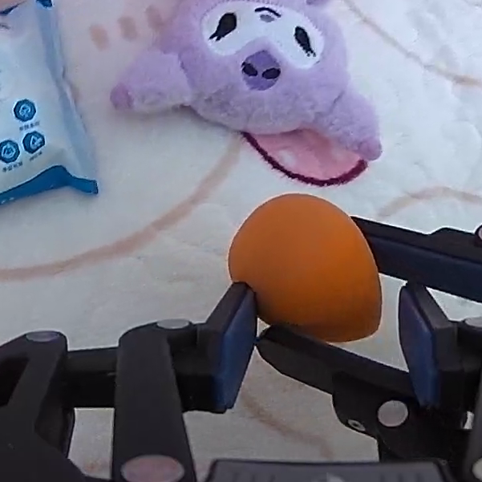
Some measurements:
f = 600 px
Operator: If depth is the z coordinate along the optical axis, pointing away from the lens, is the depth of the orange makeup sponge lower than that of the purple plush toy?
Robot: yes
Operator: Which would a lidar pulse from the camera bounce back from sooner: the purple plush toy or the orange makeup sponge?
Robot: the orange makeup sponge
